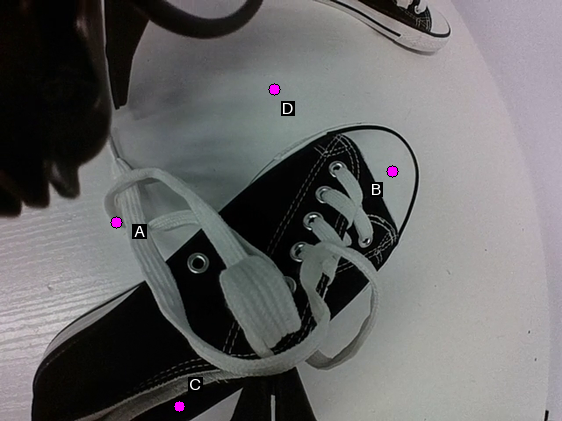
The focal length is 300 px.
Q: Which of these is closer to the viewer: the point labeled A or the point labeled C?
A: point labeled C
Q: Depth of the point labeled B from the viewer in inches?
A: 8.9
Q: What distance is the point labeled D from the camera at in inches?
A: 7.5
